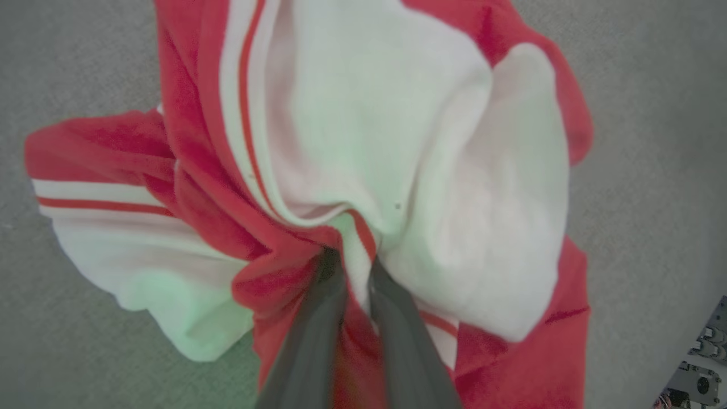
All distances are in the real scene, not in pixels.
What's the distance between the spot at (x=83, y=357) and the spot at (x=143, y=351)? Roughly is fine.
around 22 mm
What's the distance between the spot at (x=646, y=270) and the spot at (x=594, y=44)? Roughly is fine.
around 125 mm
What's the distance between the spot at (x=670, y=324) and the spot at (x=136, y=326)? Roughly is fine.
around 244 mm
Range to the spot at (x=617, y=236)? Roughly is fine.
around 133 mm
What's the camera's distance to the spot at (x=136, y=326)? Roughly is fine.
around 97 mm
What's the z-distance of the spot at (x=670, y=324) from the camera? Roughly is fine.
around 133 mm
